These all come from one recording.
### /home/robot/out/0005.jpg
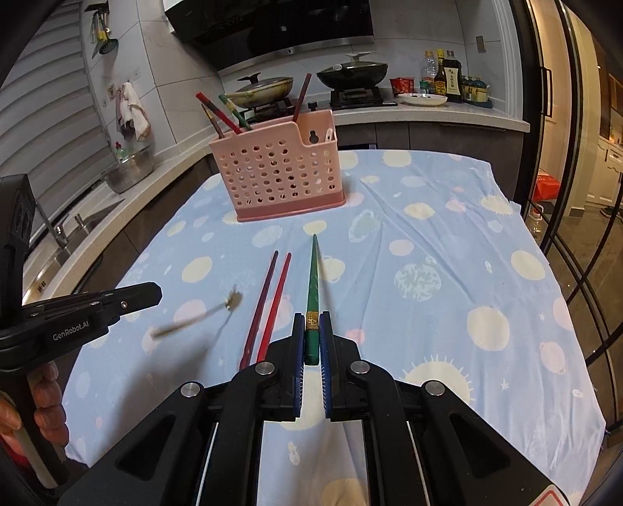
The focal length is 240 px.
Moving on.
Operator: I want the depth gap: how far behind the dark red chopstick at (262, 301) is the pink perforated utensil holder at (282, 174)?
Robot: 7.7 centimetres
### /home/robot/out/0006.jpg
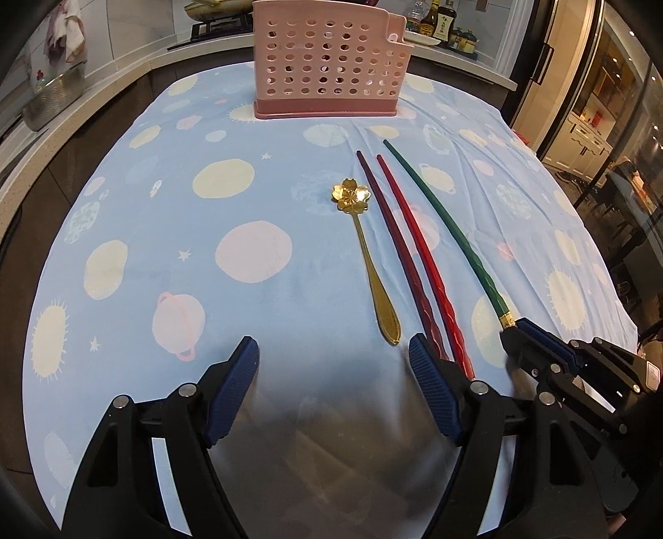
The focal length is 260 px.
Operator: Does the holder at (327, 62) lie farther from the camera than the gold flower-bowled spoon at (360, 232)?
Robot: yes
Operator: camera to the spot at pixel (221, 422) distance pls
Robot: 6.8 centimetres
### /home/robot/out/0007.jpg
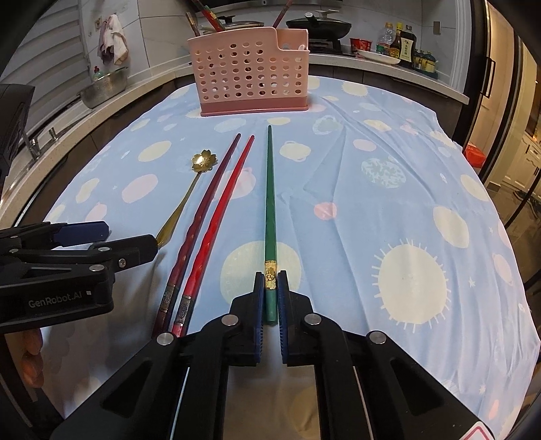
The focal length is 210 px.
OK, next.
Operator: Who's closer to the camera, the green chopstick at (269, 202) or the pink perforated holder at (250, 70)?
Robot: the green chopstick
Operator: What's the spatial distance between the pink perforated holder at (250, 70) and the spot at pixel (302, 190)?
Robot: 22.2 centimetres
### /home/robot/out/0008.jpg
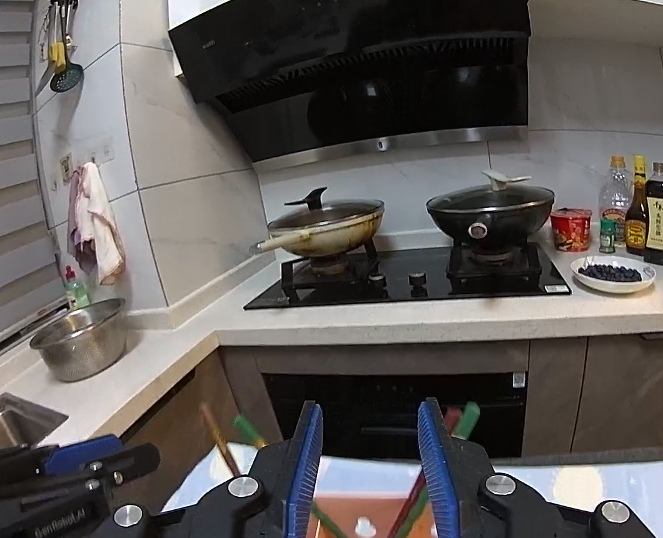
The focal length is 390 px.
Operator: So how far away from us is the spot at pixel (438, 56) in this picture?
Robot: 86.7 centimetres
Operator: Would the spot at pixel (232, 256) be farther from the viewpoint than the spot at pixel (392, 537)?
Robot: yes
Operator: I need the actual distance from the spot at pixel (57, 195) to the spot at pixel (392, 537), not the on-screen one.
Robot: 121.8 centimetres
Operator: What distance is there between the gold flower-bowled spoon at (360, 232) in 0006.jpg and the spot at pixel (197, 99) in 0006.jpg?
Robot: 34.2 centimetres
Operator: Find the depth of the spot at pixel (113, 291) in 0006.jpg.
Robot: 12.6 centimetres
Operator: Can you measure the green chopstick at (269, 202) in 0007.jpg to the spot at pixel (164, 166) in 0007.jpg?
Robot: 14.5 centimetres
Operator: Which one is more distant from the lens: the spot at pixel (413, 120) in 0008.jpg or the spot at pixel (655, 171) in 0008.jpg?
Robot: the spot at pixel (413, 120) in 0008.jpg
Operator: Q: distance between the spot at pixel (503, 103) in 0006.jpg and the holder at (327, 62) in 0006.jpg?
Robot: 98.8 centimetres
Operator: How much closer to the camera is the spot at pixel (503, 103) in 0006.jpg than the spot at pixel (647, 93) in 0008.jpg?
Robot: 13.0 centimetres
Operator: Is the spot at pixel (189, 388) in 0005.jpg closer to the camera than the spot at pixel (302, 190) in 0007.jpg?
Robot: yes
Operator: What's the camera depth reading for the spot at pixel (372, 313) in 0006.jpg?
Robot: 13.9 centimetres
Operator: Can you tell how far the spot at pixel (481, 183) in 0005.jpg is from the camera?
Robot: 35.2 centimetres
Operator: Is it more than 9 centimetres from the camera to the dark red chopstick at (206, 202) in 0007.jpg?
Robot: yes
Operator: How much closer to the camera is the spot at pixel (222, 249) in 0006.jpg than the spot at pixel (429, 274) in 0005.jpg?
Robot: 8.6 centimetres
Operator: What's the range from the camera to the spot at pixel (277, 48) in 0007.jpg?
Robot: 21.9 centimetres
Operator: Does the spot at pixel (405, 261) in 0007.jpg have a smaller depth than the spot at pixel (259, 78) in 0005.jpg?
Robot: yes
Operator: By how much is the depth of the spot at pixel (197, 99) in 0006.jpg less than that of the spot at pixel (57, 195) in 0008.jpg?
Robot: 66.7 centimetres
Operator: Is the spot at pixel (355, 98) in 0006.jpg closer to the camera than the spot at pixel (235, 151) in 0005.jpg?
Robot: yes
